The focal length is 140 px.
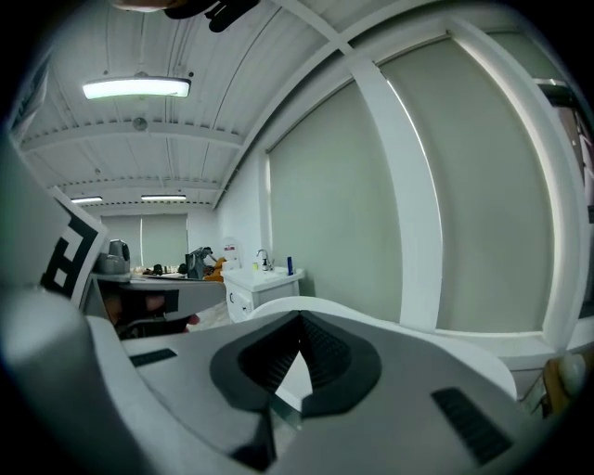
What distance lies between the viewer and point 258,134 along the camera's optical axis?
6.134 feet

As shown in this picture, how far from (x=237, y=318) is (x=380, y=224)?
1.692 meters

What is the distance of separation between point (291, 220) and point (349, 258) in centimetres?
80.5

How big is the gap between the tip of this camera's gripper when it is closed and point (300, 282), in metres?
1.462

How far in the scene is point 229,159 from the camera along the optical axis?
243.7 cm

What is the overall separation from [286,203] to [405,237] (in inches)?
52.00

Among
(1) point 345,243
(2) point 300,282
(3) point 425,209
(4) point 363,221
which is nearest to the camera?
(3) point 425,209

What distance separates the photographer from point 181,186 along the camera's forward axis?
2723 mm

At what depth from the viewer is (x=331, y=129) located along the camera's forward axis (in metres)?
1.084

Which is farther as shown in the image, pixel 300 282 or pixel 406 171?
pixel 300 282

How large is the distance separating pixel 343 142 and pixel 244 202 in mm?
1883

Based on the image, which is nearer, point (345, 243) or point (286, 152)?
point (345, 243)

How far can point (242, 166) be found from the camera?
94.68 inches

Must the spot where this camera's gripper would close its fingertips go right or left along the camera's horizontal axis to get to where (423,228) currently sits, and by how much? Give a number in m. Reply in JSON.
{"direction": "right", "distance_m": 0.633}

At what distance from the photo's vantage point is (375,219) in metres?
0.894

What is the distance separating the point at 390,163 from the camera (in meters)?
0.671

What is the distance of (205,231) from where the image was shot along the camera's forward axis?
439.9 cm

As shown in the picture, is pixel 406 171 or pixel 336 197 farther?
pixel 336 197

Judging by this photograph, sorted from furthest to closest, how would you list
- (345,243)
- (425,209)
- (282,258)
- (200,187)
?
(200,187), (282,258), (345,243), (425,209)

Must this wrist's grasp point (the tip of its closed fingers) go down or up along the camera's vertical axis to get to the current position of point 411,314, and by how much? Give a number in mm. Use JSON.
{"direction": "down", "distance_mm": 347}

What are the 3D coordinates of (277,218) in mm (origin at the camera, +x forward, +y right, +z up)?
(1822, -313, 327)

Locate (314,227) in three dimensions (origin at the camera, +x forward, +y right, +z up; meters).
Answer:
(1.333, 0.130, 0.148)

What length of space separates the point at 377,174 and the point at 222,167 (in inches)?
124.57

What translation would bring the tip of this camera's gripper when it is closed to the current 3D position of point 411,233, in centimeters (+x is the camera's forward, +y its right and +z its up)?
(51.7, 59.1, 10.5)

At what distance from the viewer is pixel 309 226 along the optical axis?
1.374 metres

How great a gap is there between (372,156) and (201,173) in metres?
3.547

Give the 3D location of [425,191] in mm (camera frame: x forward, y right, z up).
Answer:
(551, 639, 265)
